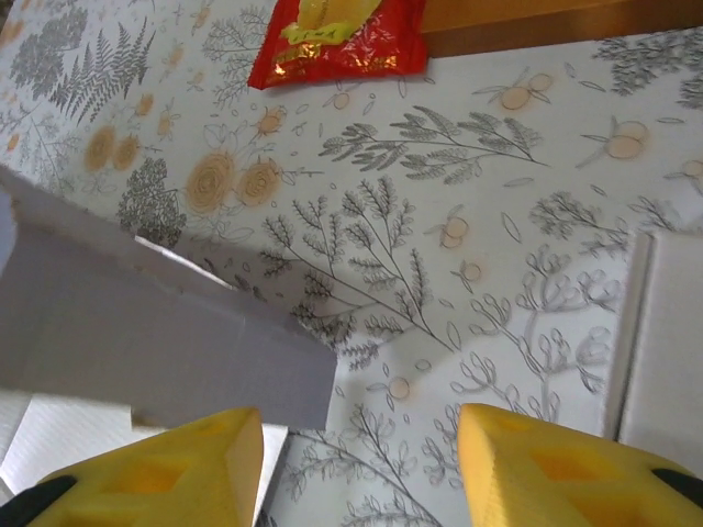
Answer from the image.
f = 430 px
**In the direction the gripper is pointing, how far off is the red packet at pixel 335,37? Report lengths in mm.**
176 millimeters

